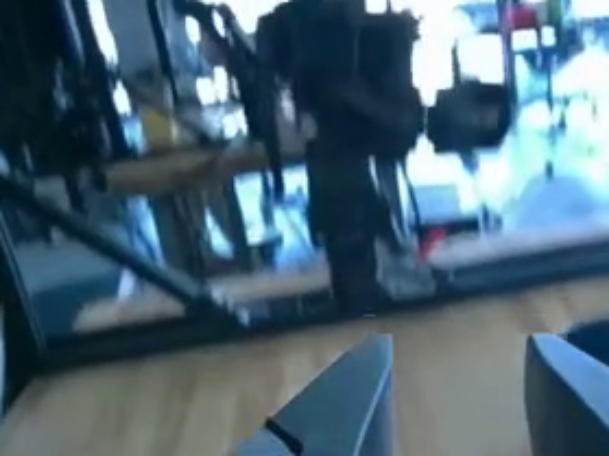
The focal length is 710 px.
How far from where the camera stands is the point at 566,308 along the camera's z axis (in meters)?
0.707

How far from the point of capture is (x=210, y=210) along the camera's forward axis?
1867mm

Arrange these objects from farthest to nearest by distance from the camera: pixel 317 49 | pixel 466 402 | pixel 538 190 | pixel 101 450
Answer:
1. pixel 538 190
2. pixel 101 450
3. pixel 466 402
4. pixel 317 49

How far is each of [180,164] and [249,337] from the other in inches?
42.59

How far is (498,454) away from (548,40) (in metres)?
4.427

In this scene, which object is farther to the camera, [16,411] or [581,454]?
[16,411]

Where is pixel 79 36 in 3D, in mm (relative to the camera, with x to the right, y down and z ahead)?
(-765, -665, 2620)

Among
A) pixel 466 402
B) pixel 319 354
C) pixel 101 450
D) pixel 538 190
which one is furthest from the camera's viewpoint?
pixel 538 190

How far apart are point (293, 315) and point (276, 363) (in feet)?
0.245

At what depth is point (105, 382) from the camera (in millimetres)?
765

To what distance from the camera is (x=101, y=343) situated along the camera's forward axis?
0.819m

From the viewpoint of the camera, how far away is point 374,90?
0.516m

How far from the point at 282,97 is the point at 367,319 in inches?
13.64

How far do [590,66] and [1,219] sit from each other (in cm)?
440.3

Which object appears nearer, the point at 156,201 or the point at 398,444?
the point at 398,444

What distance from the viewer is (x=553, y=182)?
3602mm

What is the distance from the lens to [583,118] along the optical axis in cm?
455.1

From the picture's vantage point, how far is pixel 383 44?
51.4cm

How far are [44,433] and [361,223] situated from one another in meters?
0.359

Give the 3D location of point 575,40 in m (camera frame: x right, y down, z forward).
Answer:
(1.749, -1.216, 4.432)

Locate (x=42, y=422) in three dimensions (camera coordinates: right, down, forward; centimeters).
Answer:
(-24.6, 18.6, 71.0)

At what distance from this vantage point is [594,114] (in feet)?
14.818

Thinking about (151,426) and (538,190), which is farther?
(538,190)
